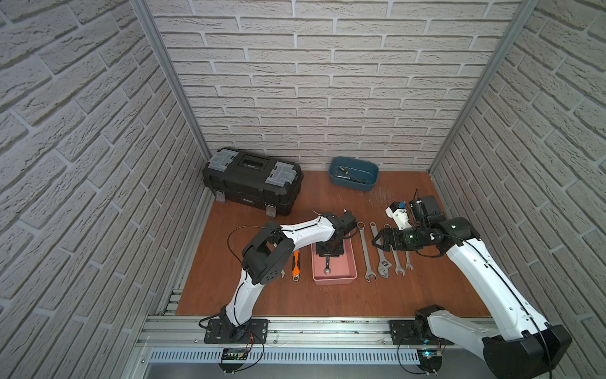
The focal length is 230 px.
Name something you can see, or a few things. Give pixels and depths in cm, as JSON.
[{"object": "teal plastic bin", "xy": [357, 173], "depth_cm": 121.4}, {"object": "screwdriver in teal bin", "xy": [342, 173], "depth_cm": 120.8}, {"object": "black plastic toolbox", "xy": [283, 181], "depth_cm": 93.8}]
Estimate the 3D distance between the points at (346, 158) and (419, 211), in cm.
65.4
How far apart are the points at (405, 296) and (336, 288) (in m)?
0.254
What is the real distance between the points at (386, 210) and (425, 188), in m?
0.551
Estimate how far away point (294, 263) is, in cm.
89.5
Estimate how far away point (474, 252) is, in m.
0.473
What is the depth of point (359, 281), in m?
0.864
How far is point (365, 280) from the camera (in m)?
0.864
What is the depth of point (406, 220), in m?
0.680
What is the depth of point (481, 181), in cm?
90.6
